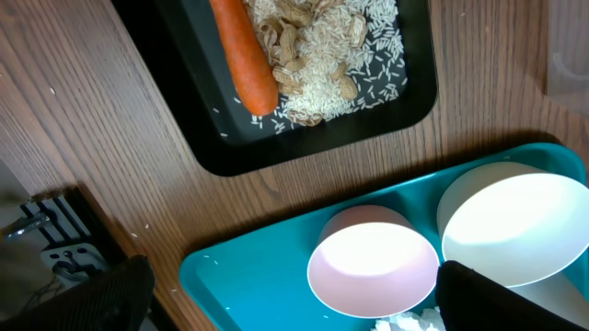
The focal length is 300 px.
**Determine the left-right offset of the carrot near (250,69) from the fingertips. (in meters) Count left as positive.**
+0.032

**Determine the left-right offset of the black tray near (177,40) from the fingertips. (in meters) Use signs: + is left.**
+0.092

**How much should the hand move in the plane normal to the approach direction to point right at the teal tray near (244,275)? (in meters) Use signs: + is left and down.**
(+0.060, +0.196)

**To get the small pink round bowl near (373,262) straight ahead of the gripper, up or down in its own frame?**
down

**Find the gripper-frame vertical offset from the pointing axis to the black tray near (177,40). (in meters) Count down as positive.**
-0.058

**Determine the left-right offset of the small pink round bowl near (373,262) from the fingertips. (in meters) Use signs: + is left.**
-0.084

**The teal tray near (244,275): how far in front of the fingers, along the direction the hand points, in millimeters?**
186

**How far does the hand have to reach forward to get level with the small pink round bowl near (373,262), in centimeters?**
17.3

